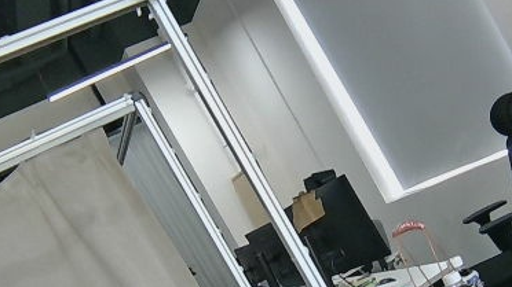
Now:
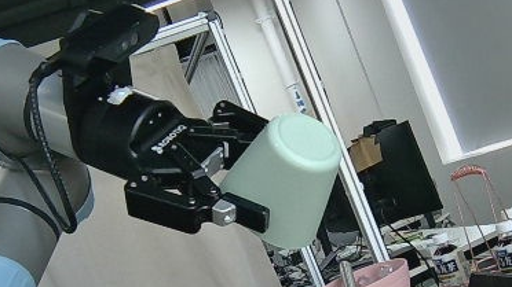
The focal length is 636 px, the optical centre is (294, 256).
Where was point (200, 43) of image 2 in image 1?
[129, 122]
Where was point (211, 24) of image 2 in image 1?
[137, 104]
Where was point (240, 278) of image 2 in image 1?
out of view
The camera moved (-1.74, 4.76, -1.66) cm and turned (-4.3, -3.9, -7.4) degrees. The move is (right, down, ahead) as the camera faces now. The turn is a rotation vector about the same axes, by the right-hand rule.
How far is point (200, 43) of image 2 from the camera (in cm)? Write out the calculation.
Match in image 1: (129, 122)
Lens distortion: small
With the camera's turn undone = (129, 122) rotated by (4.3, 3.9, 7.4) degrees = (193, 56)
Shift in y = 56 - 43 = 13 px
Pixels from centre = 56 - 256 = -200 px
Depth = (focal length · move down - pixels from centre · move ahead) / shift = (636 · 4.76 - (-200) · (-1.66)) / 13 = (3027.36 - 332) / 13 = 2695.36 / 13 = 207.3 cm
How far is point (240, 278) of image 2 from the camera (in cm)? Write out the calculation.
Match in image 1: out of view, so can't triangulate
Estimated depth ≈ 196.2 cm
